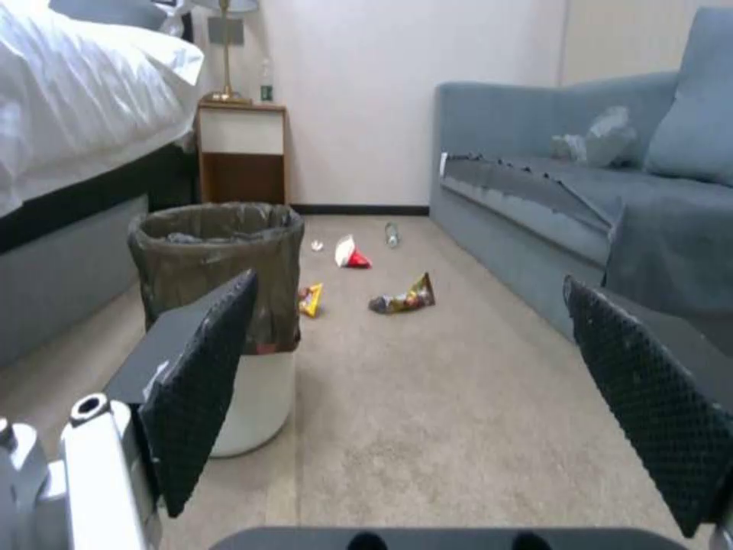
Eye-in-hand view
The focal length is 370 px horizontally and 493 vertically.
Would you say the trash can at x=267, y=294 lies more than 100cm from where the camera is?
no
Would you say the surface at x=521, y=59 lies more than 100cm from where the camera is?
yes
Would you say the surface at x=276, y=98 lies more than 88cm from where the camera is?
yes
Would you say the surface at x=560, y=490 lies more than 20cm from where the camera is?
yes
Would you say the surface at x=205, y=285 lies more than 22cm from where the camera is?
yes
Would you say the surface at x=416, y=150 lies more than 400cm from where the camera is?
no
